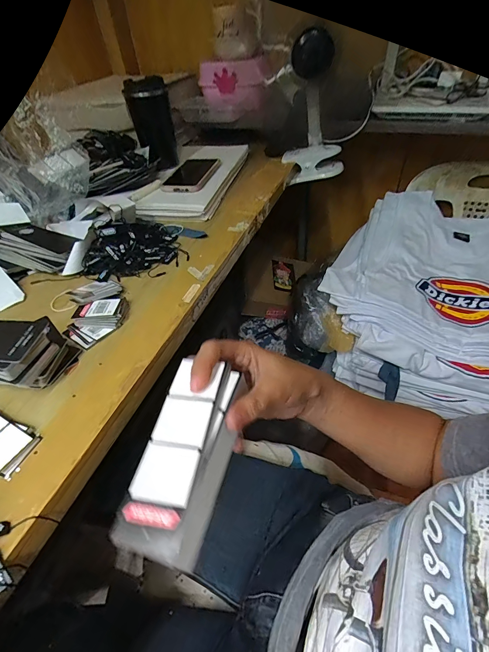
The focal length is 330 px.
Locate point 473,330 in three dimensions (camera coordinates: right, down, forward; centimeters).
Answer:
(51.2, 0.9, 74.1)

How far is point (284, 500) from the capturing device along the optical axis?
0.422 metres

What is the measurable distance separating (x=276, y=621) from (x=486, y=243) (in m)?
0.929

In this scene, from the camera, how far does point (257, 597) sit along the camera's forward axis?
324 mm

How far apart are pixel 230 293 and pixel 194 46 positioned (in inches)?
26.29

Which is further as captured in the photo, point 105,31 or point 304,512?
point 105,31

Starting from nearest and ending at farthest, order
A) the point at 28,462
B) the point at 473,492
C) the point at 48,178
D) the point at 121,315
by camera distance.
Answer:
1. the point at 473,492
2. the point at 28,462
3. the point at 121,315
4. the point at 48,178

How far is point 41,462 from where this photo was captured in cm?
27.5

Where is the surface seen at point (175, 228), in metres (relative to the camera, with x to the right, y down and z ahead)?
(-0.116, -0.165, 0.556)

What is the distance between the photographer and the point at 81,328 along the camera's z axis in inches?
15.17

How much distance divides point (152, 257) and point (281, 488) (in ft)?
1.209

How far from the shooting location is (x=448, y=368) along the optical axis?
28.18 inches

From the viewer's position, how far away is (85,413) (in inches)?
12.06

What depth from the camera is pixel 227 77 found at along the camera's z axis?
83.9 cm

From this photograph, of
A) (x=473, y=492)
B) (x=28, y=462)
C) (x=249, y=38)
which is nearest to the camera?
(x=473, y=492)

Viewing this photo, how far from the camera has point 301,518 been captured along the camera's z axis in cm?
39.8

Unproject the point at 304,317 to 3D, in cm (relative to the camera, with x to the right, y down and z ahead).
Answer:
(16.1, -2.2, 89.5)

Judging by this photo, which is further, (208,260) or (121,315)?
(208,260)

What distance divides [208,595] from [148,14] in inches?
50.83

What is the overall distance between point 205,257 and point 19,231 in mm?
272

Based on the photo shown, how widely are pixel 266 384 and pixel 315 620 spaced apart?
0.195 m

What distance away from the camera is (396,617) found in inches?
7.58

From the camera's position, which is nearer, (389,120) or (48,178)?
(48,178)
